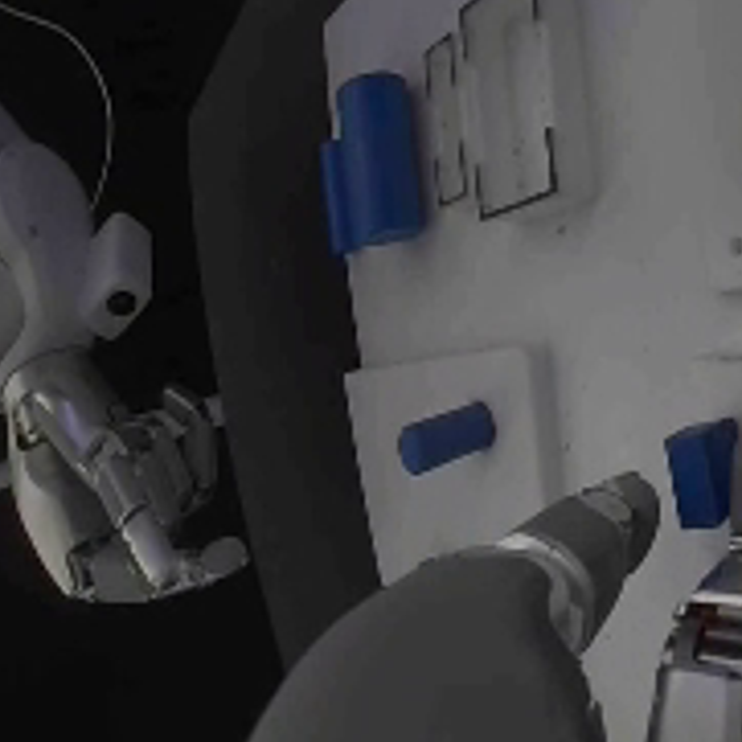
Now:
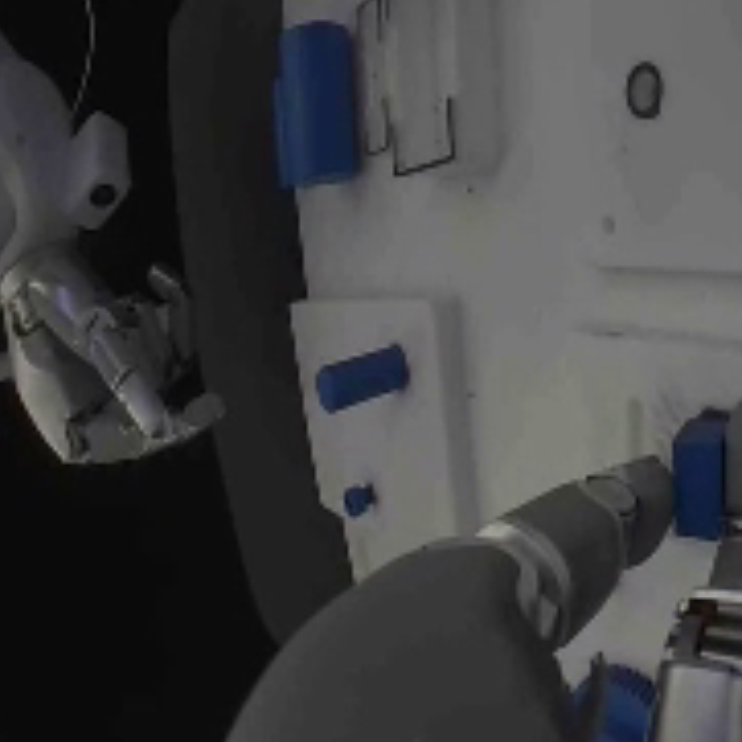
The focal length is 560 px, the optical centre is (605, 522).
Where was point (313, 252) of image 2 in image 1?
[369, 323]
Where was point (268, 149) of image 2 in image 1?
[312, 221]
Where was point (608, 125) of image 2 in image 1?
[731, 144]
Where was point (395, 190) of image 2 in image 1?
[472, 241]
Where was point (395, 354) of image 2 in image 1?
[479, 411]
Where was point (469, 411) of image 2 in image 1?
[565, 468]
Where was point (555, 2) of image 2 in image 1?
[655, 28]
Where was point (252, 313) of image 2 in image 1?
[299, 395]
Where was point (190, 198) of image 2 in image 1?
[221, 286]
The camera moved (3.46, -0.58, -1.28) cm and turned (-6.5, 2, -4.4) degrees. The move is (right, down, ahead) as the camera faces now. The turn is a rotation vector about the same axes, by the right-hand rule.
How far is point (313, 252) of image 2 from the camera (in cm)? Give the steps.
Same point in image 1: (369, 323)
Lens distortion: too large to triangulate
Depth by eye ≈ 26.2 cm
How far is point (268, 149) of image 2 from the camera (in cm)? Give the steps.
Same point in image 1: (312, 221)
Lens distortion: too large to triangulate
Depth by eye ≈ 27.5 cm
